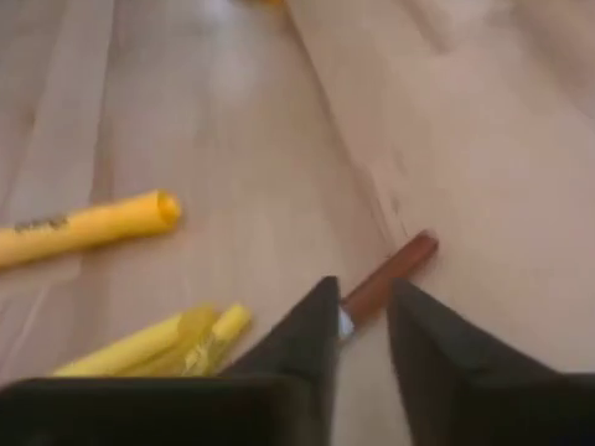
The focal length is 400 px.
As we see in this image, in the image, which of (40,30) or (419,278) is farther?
(40,30)

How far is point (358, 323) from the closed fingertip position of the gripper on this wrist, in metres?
0.05

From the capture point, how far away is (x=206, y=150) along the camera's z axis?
8.86 inches

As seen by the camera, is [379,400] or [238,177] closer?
[379,400]

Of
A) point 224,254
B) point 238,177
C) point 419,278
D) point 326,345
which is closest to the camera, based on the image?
point 326,345

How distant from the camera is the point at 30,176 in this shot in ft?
0.80

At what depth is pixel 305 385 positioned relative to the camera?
0.05 meters

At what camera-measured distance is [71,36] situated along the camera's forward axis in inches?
13.27

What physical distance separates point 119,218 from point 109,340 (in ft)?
0.17

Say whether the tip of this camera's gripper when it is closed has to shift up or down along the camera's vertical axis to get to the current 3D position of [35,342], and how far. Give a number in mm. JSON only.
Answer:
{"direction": "down", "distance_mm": 32}

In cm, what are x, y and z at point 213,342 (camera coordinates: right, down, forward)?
(-3.1, 4.5, 15.4)

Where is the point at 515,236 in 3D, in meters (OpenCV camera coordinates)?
(0.089, 0.005, 0.157)

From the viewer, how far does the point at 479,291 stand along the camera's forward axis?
148 mm

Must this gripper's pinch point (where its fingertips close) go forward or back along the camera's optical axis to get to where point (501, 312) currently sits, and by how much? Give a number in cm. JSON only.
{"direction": "forward", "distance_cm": 3.4}

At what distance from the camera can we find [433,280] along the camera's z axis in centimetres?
15.4

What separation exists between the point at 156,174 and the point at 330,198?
0.10 metres

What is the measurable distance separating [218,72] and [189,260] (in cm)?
14.0

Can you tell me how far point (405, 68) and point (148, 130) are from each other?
15.6cm

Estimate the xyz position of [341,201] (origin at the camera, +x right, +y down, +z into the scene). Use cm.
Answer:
(2.1, -1.0, 18.6)

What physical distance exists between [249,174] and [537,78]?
0.16 meters

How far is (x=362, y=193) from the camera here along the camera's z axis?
7.30 inches

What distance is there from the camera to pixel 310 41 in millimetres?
264

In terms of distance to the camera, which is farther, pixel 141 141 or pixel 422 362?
pixel 141 141

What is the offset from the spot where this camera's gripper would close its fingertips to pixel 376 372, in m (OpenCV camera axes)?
(0.009, 0.034, 0.032)

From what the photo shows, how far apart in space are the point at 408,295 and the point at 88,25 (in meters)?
0.37

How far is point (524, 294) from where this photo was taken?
14.4 centimetres

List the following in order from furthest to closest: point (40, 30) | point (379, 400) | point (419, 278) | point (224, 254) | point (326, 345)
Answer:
point (40, 30), point (224, 254), point (419, 278), point (379, 400), point (326, 345)
